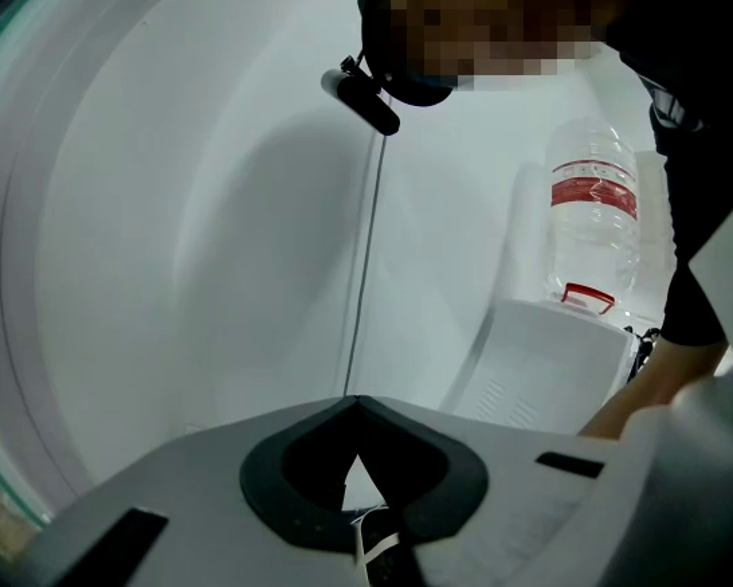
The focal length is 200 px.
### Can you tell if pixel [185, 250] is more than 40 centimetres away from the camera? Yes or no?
no

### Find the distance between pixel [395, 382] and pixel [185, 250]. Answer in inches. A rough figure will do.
My estimate is 17 inches.

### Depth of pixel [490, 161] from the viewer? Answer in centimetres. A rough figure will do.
Its depth is about 36 centimetres.

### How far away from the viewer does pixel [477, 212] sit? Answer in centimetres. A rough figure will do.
Maybe 37 centimetres.

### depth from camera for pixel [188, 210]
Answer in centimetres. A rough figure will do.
It's roughly 22 centimetres from the lens.

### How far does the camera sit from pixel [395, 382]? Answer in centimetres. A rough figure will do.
Estimated at 38 centimetres.

